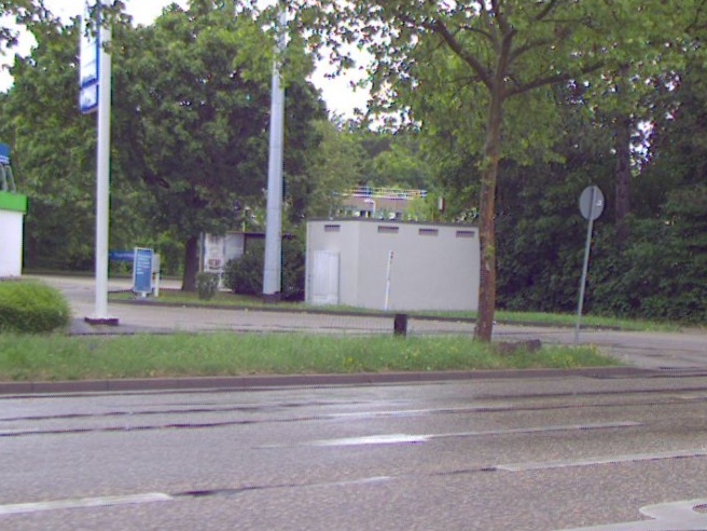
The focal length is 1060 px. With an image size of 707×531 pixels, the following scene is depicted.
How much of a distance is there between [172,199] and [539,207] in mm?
12770

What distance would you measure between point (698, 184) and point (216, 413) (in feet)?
72.6

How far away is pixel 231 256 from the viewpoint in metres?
36.9

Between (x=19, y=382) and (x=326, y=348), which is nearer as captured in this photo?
(x=19, y=382)

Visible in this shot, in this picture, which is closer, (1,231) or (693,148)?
(693,148)

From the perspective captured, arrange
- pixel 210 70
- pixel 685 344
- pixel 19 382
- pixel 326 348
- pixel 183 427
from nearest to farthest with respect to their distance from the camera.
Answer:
pixel 183 427, pixel 19 382, pixel 326 348, pixel 685 344, pixel 210 70

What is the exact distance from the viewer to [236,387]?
1530 centimetres

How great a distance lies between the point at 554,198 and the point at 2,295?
2177 cm

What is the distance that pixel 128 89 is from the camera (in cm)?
3185

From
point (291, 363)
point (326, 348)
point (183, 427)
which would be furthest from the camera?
point (326, 348)

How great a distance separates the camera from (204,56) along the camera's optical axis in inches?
1299

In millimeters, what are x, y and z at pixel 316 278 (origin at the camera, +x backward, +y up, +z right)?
(-32018, -383, -1162)

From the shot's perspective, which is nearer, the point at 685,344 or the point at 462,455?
the point at 462,455

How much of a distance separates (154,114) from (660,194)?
15.7 metres

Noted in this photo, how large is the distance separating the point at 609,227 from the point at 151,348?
23.2 metres

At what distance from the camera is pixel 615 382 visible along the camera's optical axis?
628 inches

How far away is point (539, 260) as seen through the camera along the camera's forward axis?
124 feet

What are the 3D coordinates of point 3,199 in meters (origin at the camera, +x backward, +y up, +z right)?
(-44.30, 2.68, -14.83)

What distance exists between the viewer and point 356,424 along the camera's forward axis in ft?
35.4

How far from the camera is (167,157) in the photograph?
116 ft

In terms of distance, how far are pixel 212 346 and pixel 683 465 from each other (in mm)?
8900

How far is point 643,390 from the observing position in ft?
47.9

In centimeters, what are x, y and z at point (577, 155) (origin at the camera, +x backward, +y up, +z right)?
(-3781, 369, 781)
